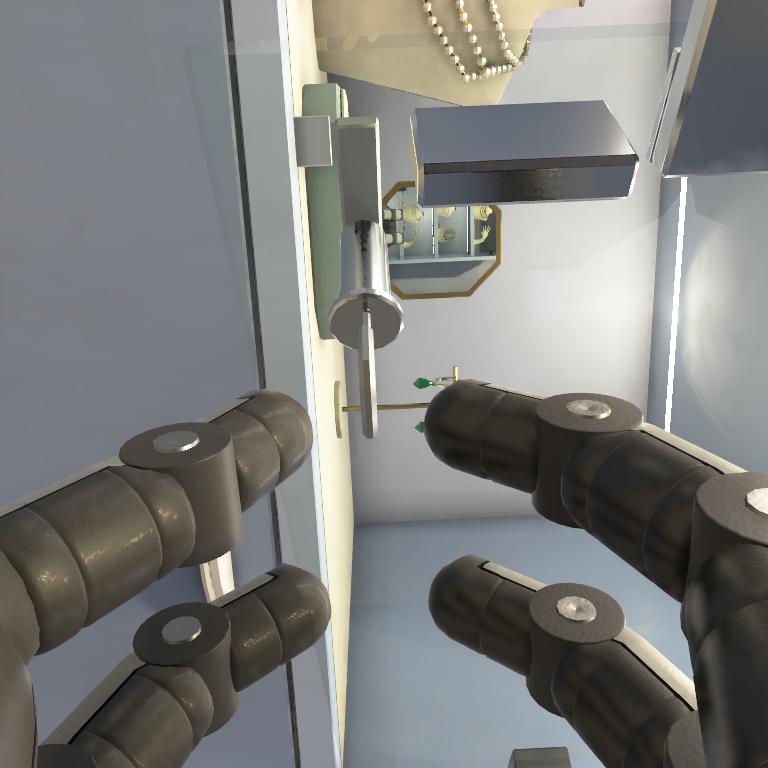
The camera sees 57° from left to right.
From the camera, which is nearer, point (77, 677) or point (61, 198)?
point (61, 198)

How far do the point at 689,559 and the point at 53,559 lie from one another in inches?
2.89

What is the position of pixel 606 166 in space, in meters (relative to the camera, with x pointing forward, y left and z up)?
(0.111, -0.035, 0.034)

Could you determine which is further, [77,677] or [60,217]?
[77,677]

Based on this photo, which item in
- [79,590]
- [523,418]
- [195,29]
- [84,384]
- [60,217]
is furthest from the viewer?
[84,384]

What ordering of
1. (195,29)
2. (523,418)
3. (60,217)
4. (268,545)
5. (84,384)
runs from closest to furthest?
1. (523,418)
2. (195,29)
3. (60,217)
4. (84,384)
5. (268,545)

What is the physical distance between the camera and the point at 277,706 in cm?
41.5

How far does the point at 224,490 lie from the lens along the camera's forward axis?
0.102m

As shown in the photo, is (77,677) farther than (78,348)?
Yes

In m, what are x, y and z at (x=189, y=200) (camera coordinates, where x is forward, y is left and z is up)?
(0.337, 0.093, 0.087)

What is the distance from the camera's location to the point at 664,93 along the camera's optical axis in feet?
0.409

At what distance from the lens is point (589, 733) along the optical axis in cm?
10.6

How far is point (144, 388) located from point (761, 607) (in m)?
0.337

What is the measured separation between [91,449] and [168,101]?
0.178 m

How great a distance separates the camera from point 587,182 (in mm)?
113

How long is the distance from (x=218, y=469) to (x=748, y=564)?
0.067 m

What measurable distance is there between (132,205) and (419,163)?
10.33 inches

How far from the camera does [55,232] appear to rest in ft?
1.113

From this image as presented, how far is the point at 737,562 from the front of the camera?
70 millimetres

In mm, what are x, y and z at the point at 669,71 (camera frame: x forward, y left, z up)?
(122, -49, 54)

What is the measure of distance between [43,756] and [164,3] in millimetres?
314

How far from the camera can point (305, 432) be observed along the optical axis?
0.396 feet

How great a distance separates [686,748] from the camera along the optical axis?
0.093m
